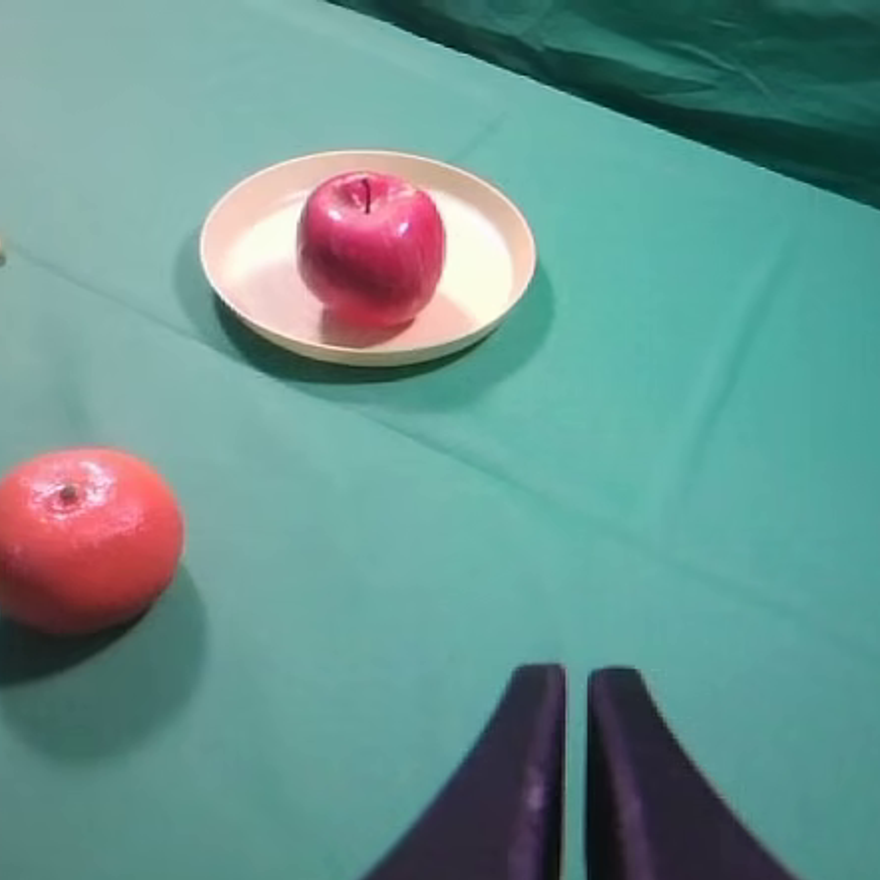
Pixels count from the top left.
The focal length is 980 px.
**Give the depth of the pale yellow plate relative to the camera.**
~56.2 centimetres

**Planning a pinch grasp on the dark red apple: how wide is it?**
~7.5 centimetres

**Which one is less deep in the scene, the orange-red round fruit or the dark red apple?**
The orange-red round fruit

